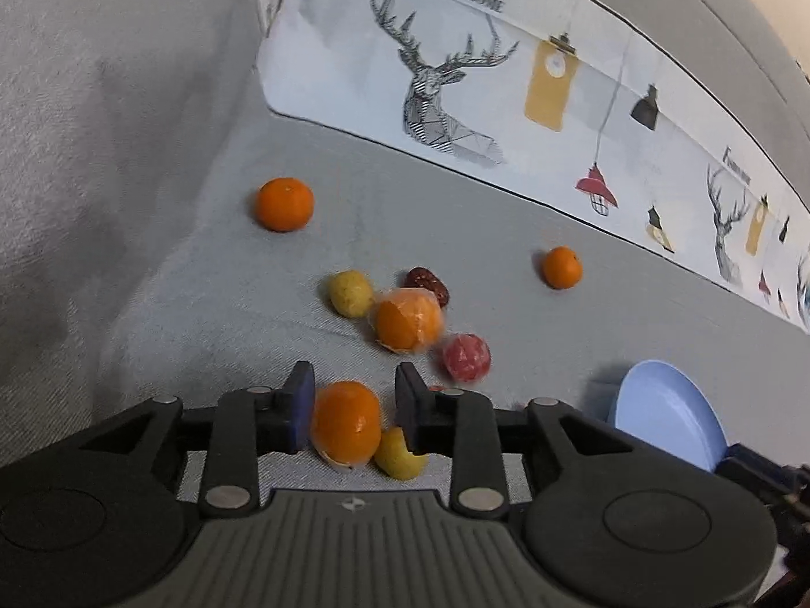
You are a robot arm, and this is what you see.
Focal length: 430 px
If the gripper were lined up over the small orange at (561,268) but meant to reach the orange fruit at (284,208), which way should it shift in the image, right or left? Left.
Suppose something hits the orange fruit at (284,208) on the side next to the small orange at (561,268). Does the orange fruit at (284,208) move left or right in the image? Left.
If you covered the right half of this photo with your hand, would most of the blue plate at (657,407) still be visible? No.
If a banner gradually covered the image from the bottom up, which of the small orange at (561,268) or the yellow fruit at (393,457) would be hidden first? The yellow fruit.
